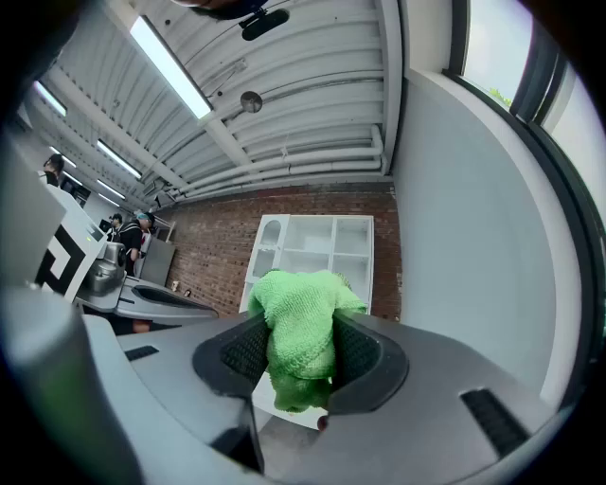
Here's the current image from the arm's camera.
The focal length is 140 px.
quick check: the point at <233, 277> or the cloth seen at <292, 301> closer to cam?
The cloth seen at <292, 301>.
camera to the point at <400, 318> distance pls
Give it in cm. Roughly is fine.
~97 centimeters.
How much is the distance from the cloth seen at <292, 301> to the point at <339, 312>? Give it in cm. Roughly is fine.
~3 centimeters.
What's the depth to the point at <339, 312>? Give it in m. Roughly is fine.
~0.09 meters.
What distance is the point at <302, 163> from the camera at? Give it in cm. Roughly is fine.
~149 centimeters.
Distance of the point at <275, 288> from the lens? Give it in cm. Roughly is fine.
~9 centimeters.
